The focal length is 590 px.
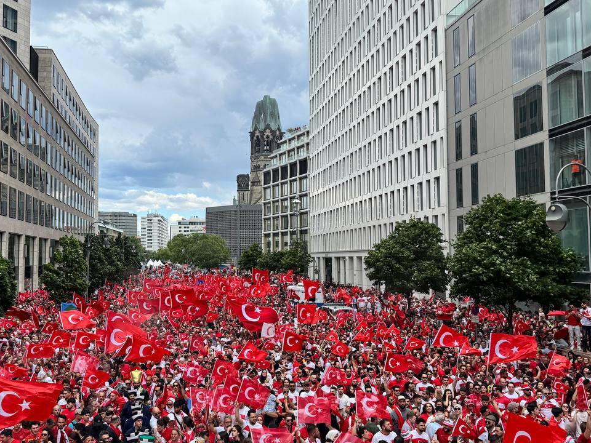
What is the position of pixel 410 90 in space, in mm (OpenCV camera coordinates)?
(11698, -13348, 60250)

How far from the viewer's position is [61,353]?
66.8 feet

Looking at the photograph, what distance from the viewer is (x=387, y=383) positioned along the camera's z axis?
15.5 m

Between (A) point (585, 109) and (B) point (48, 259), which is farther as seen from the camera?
(B) point (48, 259)

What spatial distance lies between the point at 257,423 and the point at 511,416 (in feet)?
15.5

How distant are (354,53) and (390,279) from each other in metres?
46.1

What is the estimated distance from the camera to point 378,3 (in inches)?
2726

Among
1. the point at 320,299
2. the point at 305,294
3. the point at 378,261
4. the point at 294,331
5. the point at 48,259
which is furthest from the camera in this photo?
the point at 48,259

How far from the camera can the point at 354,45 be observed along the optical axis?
78.0m

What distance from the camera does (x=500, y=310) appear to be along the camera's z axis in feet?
97.2

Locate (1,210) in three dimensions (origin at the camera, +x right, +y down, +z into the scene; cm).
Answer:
(-2397, -88, 4695)

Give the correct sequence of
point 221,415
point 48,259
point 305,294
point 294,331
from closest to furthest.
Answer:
point 221,415, point 294,331, point 305,294, point 48,259

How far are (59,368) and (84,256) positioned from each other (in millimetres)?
27982

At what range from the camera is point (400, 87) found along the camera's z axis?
63293mm

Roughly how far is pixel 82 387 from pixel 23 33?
5449 cm

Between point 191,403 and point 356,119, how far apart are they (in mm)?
67270

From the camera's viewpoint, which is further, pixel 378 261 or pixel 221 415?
pixel 378 261

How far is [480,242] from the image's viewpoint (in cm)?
2947

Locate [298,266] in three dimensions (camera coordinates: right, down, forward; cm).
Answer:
(43, 601, 7922)

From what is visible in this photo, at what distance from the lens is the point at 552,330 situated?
27.7m

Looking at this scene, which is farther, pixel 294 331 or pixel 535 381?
pixel 294 331

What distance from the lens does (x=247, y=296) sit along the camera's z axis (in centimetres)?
3665

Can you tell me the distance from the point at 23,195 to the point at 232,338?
38.3 meters
